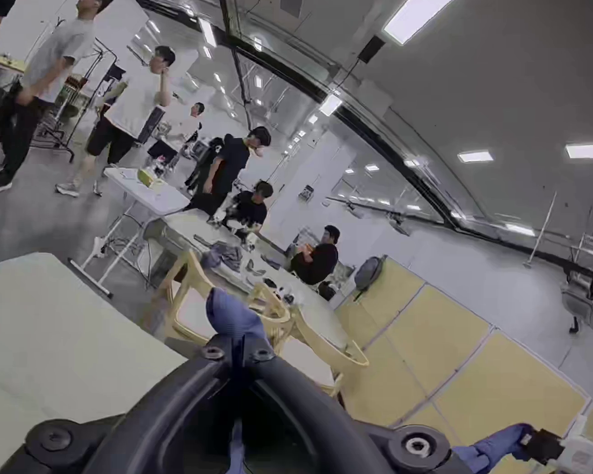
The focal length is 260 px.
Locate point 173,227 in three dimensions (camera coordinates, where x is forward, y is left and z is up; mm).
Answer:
(1732, 892, 63)

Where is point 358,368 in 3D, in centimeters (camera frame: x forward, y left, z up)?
(131.1, -37.1, -72.2)

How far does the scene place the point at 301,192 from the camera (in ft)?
21.687

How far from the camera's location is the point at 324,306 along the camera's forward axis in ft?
9.497

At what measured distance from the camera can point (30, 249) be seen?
3.309 feet

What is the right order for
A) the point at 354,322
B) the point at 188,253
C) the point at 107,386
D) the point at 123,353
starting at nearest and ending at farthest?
1. the point at 107,386
2. the point at 123,353
3. the point at 188,253
4. the point at 354,322

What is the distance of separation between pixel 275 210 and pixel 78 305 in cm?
611.7

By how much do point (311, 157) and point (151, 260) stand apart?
5486 millimetres

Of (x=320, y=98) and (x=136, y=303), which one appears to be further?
(x=320, y=98)

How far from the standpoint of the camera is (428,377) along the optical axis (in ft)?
5.450

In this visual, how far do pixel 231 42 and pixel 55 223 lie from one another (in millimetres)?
5836

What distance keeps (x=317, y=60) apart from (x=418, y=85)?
8.245 ft

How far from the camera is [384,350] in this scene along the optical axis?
2.253 meters

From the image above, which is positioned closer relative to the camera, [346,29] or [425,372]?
[425,372]

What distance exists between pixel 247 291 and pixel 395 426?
154.2 centimetres

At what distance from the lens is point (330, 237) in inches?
142.00

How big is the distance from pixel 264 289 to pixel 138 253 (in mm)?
1073

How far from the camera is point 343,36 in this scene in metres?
4.896

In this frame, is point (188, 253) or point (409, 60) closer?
point (188, 253)

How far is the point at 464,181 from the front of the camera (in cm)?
732.7

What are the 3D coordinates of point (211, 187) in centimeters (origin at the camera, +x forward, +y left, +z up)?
(255.8, 87.9, 51.7)

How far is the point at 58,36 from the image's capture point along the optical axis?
0.743 metres

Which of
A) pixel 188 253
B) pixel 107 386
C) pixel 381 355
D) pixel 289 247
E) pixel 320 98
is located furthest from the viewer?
pixel 289 247
